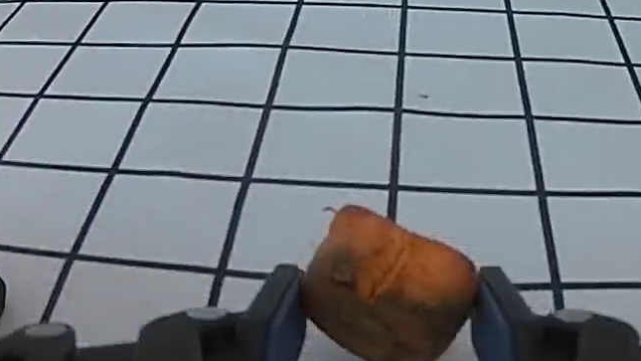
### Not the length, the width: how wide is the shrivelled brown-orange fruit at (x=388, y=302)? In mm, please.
30

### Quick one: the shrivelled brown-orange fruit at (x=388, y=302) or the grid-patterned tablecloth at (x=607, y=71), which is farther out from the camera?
grid-patterned tablecloth

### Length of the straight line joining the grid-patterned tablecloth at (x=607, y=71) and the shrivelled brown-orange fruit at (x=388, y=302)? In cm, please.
19.3

